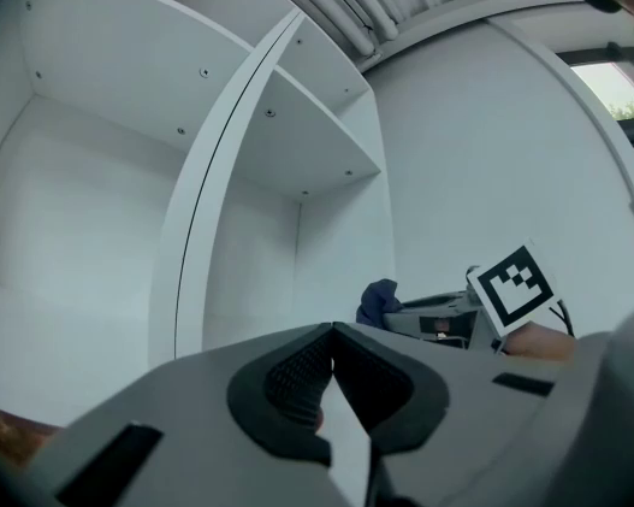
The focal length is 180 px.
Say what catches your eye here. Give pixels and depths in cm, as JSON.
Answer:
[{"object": "cloth", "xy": [378, 302], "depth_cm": 22.5}]

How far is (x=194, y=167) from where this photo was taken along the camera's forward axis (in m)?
0.097

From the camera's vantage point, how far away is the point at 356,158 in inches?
11.43

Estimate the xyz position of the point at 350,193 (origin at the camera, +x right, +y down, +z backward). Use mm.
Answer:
(71, -129, -369)

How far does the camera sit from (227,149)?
0.370ft

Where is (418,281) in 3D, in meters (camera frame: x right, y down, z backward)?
(0.339, 0.100, -0.561)

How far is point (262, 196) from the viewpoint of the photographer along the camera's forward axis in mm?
402

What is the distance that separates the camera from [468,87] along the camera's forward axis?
1.470 feet

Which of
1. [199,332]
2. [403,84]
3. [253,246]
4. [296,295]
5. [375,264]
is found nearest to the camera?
[199,332]

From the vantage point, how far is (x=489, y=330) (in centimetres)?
11.4

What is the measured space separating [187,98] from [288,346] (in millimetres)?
313

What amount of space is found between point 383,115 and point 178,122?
3.091 feet

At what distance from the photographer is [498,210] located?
0.401 metres

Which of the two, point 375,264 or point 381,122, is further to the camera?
point 381,122

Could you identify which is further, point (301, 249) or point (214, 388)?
point (301, 249)

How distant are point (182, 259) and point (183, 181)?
0.153 feet

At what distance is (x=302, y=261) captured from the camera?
441 millimetres

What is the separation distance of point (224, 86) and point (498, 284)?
0.362 metres
